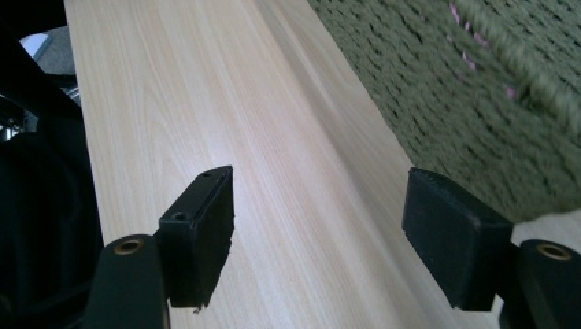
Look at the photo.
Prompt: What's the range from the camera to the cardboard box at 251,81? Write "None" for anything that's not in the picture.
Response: None

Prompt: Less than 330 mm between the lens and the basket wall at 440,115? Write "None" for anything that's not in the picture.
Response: yes

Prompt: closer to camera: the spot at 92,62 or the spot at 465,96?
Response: the spot at 465,96

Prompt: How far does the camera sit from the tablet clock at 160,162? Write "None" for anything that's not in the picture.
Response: None

